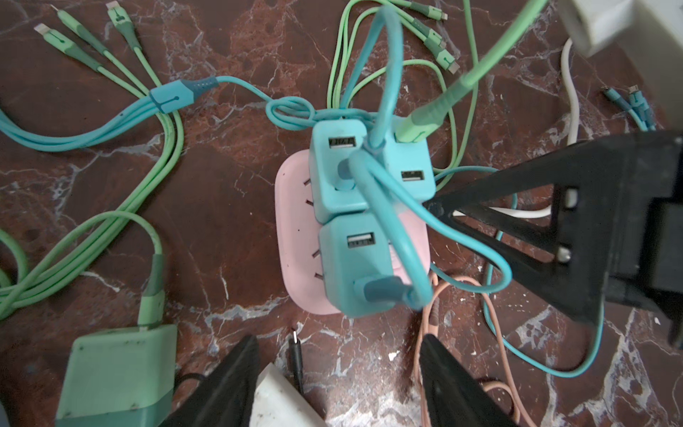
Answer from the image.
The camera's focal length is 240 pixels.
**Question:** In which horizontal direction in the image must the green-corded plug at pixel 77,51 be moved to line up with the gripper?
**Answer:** right

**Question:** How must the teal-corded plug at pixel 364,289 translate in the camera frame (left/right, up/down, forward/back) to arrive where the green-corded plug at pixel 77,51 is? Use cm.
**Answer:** 18.2 cm left, 12.7 cm up and 6.3 cm forward

